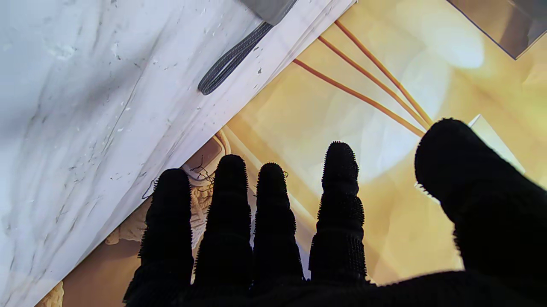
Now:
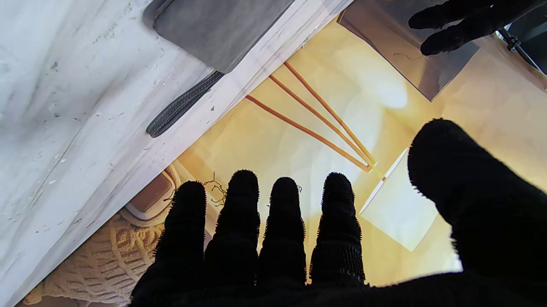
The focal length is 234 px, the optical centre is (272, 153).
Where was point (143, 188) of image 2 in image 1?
[196, 151]
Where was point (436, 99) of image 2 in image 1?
[523, 56]
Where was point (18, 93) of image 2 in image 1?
[86, 28]
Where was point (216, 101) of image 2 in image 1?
[263, 62]
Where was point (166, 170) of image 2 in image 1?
[216, 135]
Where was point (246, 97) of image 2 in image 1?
[293, 61]
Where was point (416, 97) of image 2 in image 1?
[496, 54]
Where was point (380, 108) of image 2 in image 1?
[448, 69]
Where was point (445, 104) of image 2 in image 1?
[535, 62]
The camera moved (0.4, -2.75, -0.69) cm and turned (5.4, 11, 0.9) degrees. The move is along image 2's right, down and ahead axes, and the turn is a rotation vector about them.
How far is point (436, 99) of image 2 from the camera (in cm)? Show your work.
In image 1: (523, 56)
Lens distortion: too large to triangulate
Depth ≈ 70.0 cm
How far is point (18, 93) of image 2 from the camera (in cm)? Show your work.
In image 1: (86, 28)
Lens distortion: too large to triangulate
Depth ≈ 12.8 cm
